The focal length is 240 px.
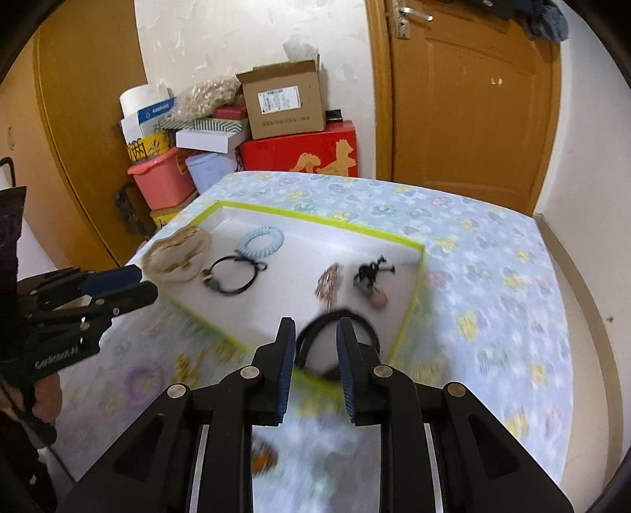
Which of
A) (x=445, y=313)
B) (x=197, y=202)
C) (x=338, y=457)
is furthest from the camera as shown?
(x=197, y=202)

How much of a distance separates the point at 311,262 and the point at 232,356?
12.5 cm

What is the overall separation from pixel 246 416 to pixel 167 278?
233 millimetres

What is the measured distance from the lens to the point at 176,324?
21.8 cm

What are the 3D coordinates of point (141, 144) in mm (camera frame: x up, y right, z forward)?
(427, -614, 623)

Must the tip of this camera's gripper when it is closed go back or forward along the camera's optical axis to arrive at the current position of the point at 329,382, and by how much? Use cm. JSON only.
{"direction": "forward", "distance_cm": 2.1}

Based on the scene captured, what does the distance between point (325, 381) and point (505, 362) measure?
0.157m

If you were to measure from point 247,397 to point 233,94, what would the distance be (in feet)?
2.666

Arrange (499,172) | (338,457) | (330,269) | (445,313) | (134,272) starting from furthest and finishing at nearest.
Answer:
(499,172) → (330,269) → (445,313) → (134,272) → (338,457)

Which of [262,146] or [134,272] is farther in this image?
[262,146]

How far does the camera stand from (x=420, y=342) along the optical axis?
0.179 meters

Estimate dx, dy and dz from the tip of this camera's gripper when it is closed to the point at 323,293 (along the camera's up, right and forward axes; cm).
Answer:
(1.0, 0.8, 9.4)

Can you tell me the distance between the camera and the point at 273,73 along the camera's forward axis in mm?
561

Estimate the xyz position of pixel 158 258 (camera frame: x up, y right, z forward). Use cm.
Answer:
(0.7, -16.5, 22.0)

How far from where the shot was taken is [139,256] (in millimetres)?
314

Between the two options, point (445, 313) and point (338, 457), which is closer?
point (338, 457)

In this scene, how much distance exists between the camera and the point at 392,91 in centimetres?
68.0

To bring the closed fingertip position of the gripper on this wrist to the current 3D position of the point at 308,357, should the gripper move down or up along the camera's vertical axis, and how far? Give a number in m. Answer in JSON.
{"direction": "down", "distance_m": 0.036}

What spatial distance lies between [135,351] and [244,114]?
29.36 inches

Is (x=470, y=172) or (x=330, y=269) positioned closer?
(x=330, y=269)

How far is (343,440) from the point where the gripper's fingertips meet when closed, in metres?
0.086

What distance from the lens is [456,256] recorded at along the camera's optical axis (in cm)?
23.8

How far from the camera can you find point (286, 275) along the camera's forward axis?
0.247 m

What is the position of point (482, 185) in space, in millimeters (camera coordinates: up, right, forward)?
(357, 764, 864)

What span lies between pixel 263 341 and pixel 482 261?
0.245m

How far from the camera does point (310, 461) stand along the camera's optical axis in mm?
125

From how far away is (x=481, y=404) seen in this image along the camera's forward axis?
2.10 inches
